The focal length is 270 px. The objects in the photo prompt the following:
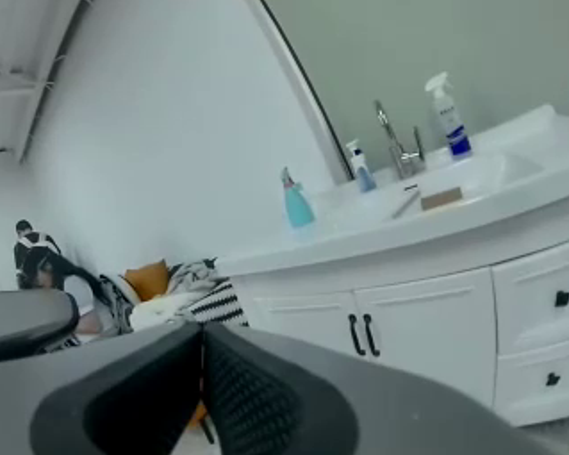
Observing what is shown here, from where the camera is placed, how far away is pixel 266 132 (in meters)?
1.089

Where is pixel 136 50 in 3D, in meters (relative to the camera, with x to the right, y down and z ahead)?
(-0.817, -1.045, 1.204)

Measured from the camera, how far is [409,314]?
0.606 metres

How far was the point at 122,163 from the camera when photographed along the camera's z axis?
5.216 feet

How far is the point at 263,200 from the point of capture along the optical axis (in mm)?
1216

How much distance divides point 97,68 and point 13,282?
10.244ft

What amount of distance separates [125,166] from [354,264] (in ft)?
5.368

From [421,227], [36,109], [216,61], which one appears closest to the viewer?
[421,227]

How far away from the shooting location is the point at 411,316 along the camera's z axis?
0.606 m

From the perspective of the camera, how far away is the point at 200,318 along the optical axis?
107.6cm

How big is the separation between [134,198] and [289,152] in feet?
3.939

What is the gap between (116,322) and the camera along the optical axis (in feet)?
4.389

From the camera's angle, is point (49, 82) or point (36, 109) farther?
point (36, 109)

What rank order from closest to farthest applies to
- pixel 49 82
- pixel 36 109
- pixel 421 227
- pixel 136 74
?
pixel 421 227 → pixel 136 74 → pixel 49 82 → pixel 36 109

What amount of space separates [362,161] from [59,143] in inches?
109.29

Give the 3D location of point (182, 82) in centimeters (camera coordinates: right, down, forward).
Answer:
(-48.1, -73.1, 116.5)

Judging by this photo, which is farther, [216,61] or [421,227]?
[216,61]

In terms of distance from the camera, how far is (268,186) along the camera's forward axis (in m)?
1.177

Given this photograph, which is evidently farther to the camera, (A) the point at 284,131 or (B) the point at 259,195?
(B) the point at 259,195

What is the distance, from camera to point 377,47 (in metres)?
0.964

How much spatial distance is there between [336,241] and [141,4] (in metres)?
1.631

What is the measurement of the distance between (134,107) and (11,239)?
3.054 metres

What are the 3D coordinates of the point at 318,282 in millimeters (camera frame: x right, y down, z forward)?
(83, 132, 669)
